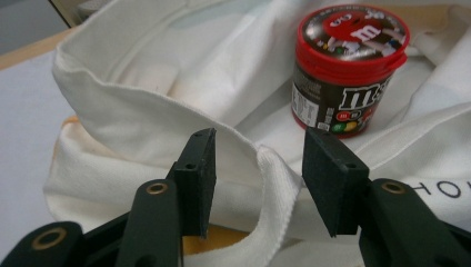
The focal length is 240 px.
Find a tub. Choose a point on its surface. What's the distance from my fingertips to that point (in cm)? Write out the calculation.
Where the fingertips would meet: pixel (257, 147), depth ≈ 11.2 cm
Tub: pixel (348, 69), depth ≈ 13.2 cm
Ahead = object depth - fingertip depth = 13.2 - 11.2 = 2.0 cm
Right of the fingertips ≈ 5.2 cm
Down from the fingertips ≈ -4.2 cm
Total distance = √(ahead² + right² + down²) = √(2.0² + 5.2² + (-4.2)²) = 7.0 cm
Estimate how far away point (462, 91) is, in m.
0.14
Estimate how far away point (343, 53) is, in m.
0.13
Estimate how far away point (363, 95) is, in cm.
14.6
